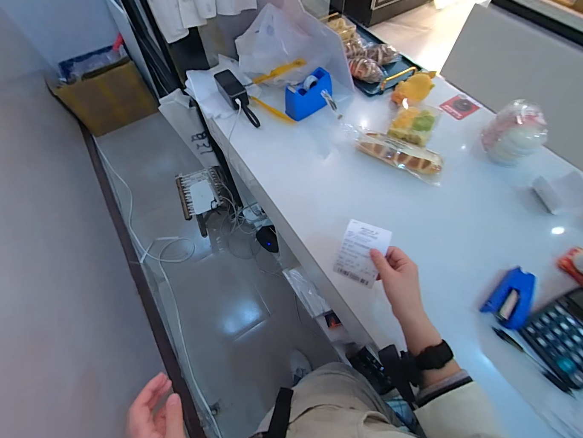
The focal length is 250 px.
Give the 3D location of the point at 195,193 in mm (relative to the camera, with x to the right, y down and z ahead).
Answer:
(-523, -138, 1383)

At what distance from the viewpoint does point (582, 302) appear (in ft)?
1.49

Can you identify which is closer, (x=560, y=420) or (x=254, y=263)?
(x=560, y=420)

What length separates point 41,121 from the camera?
1.29m

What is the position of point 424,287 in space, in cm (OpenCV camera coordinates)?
(31.1, 15.9, 59.5)

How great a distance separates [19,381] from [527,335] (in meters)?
0.98

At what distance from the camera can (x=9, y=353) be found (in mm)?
532

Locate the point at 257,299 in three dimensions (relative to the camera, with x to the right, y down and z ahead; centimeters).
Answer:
(-18.7, 43.5, 138.4)

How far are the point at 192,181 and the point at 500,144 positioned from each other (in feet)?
4.34

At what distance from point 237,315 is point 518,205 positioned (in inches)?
49.55

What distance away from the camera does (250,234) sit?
4.836ft

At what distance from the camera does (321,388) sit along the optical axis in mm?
560

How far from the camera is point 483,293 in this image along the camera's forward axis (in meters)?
0.48

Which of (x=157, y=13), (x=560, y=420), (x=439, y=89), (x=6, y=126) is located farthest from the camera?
(x=6, y=126)

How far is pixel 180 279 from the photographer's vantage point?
4.662 feet

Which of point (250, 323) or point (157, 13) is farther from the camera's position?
point (250, 323)

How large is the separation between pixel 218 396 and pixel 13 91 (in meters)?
1.74

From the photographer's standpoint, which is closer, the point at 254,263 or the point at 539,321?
the point at 539,321

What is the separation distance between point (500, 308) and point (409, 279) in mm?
221

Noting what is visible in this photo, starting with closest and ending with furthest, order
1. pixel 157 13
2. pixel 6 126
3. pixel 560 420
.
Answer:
pixel 560 420 < pixel 157 13 < pixel 6 126

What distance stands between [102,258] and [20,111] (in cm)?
80.5

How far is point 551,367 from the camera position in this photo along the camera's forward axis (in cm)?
42.9

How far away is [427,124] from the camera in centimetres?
62.6
